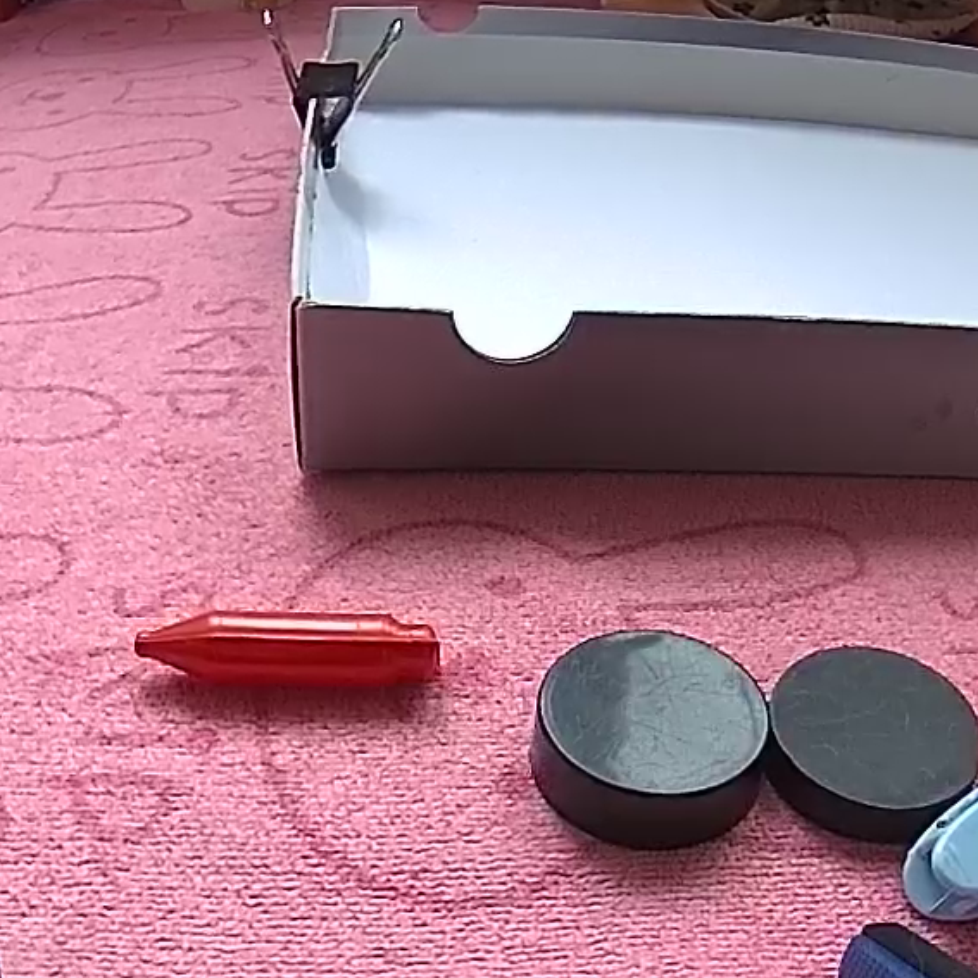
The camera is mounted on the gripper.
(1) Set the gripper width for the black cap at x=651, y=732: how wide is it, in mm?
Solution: 32 mm
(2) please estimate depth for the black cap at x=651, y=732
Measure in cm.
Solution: 17.7 cm
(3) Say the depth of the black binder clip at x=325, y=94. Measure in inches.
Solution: 12.1 in
